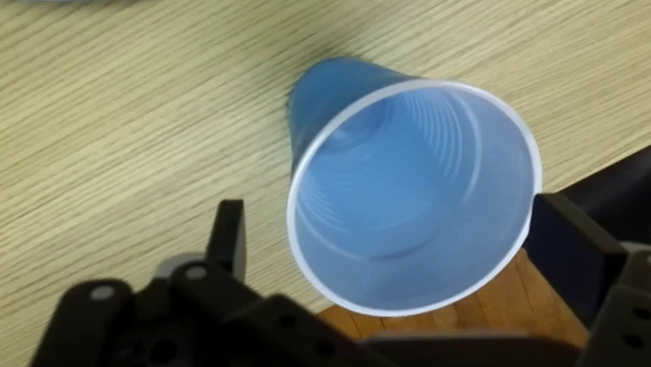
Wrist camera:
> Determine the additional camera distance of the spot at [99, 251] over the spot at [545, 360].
~7.9 in
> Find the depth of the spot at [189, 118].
~10.7 in
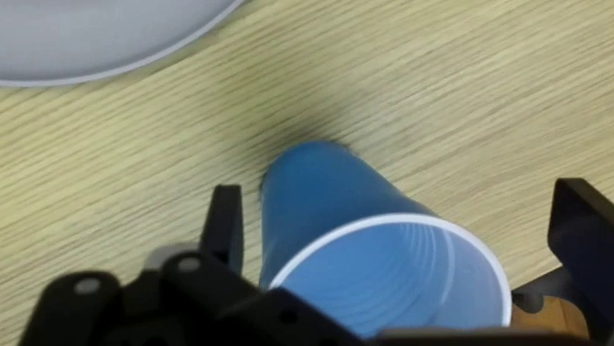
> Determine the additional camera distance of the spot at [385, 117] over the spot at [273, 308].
~7.9 in
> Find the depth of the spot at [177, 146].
~11.0 in
